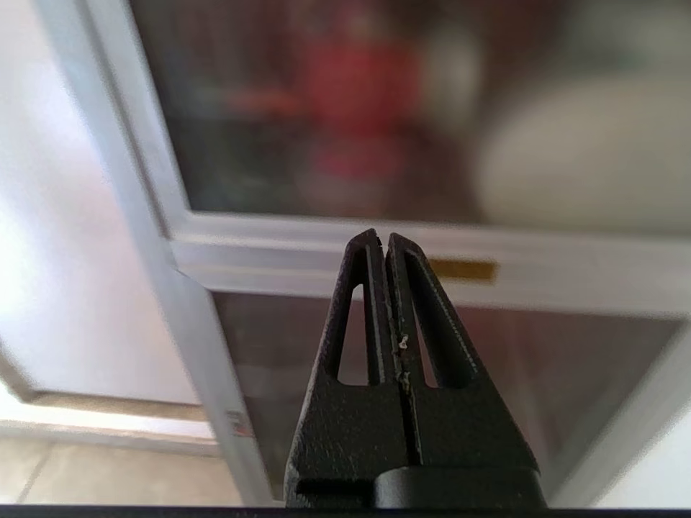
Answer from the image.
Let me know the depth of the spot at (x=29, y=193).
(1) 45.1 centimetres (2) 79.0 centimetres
(2) 79.0 centimetres

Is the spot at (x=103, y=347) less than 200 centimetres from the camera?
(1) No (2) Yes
(2) Yes

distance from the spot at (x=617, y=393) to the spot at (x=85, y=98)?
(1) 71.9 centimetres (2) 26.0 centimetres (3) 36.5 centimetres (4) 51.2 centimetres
(1) 71.9 centimetres

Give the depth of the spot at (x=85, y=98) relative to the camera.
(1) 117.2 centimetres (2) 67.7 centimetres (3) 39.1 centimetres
(3) 39.1 centimetres

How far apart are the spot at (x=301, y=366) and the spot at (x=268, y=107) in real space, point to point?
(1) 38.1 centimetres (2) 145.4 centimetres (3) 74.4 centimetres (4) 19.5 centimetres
(1) 38.1 centimetres

